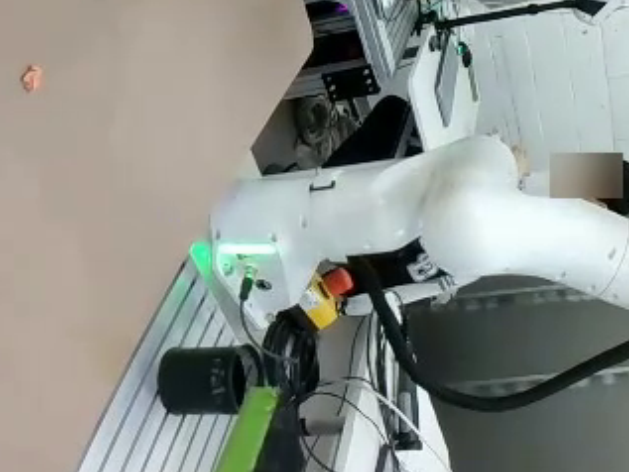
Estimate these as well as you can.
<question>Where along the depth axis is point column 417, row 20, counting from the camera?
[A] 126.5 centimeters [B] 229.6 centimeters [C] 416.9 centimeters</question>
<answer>[B]</answer>
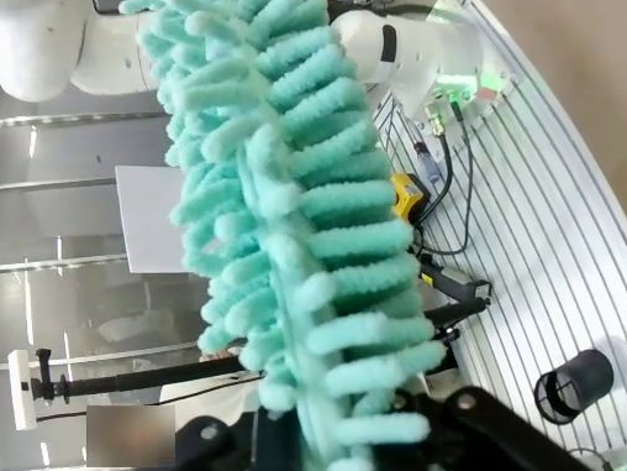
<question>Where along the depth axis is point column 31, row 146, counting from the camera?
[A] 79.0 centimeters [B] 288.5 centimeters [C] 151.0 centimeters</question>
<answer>[B]</answer>
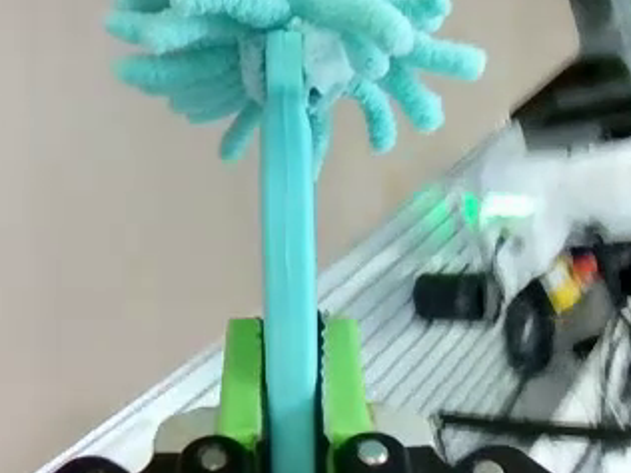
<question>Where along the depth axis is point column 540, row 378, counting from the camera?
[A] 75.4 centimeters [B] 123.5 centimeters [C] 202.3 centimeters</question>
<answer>[B]</answer>
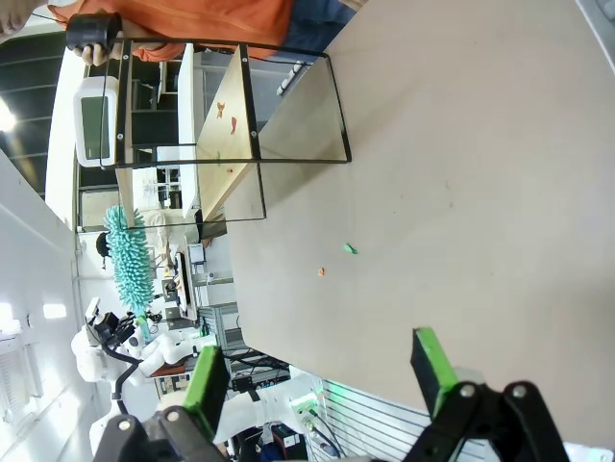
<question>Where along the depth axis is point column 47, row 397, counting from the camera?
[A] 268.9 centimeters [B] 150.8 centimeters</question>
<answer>[A]</answer>
